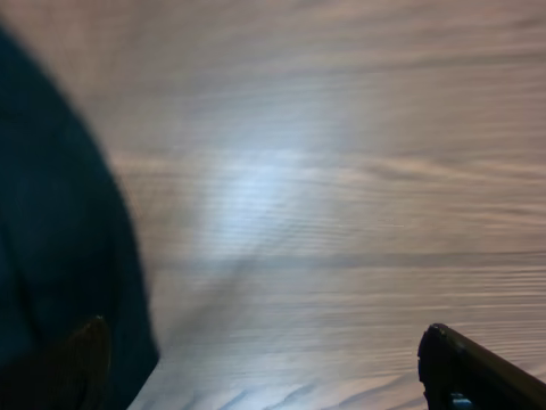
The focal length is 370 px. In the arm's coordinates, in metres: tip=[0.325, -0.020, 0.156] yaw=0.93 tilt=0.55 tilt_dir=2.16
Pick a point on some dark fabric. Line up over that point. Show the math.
Dark fabric: pixel (22, 265)
Going straight down, the gripper lands at: (217, 268)
Error right in the picture: about -0.120 m
Error up in the picture: about 0.003 m
Picture right, in the arm's axes = (cos(yaw), sin(yaw)) = (cos(0.93), sin(0.93)) = (0.598, 0.802)
Picture up, in the arm's axes = (-sin(yaw), cos(yaw)) = (-0.802, 0.598)
Move = error right * picture right + error up * picture up = -0.120 * (0.598, 0.802) + 0.003 * (-0.802, 0.598) = (-0.074, -0.094) m
New position = tip + move = (0.325, -0.020) + (-0.074, -0.094) = (0.251, -0.114) m
Length of the move = sqrt((-0.074)^2 + (-0.094)^2) = 0.120 m
Already lined up (within 0.02 m)? 0.120 >= 0.02, so no
